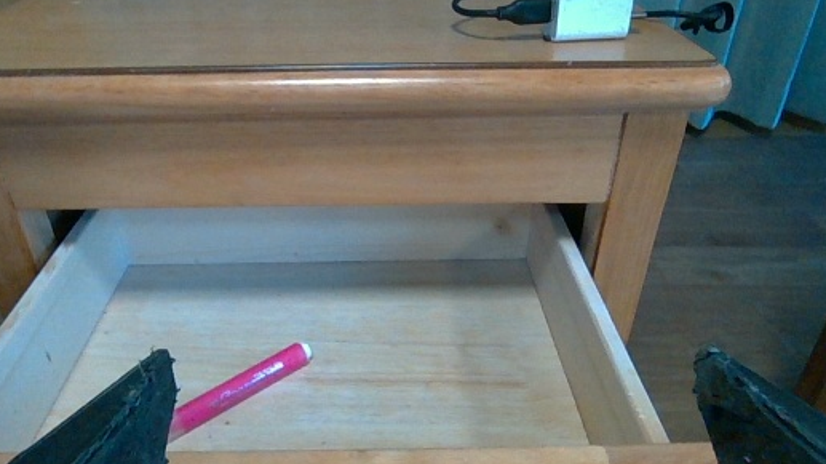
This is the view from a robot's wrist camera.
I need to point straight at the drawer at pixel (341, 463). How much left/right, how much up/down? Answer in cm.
Left by 2.1 centimetres, then down by 13.4 centimetres.
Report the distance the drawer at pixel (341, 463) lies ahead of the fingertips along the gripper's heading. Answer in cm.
9.1 centimetres.
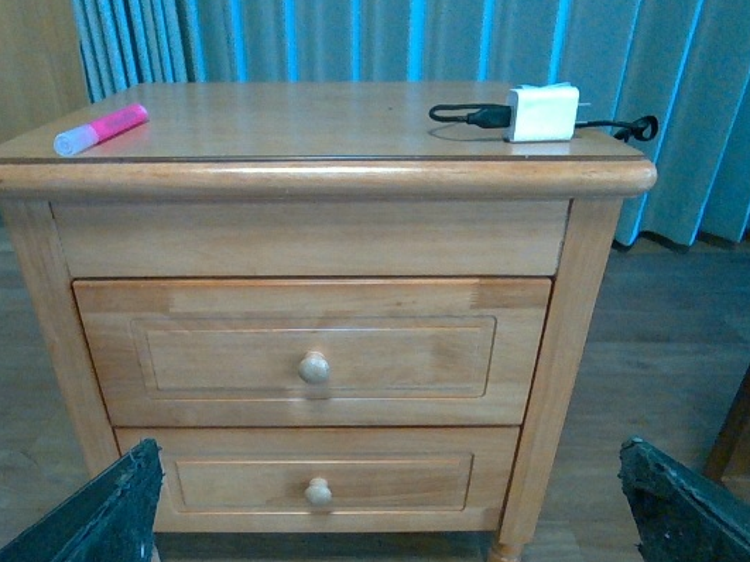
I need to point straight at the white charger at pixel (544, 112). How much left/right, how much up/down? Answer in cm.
Right by 14.7 centimetres, then up by 0.0 centimetres.
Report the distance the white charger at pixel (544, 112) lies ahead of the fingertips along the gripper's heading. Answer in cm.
36.5 centimetres.
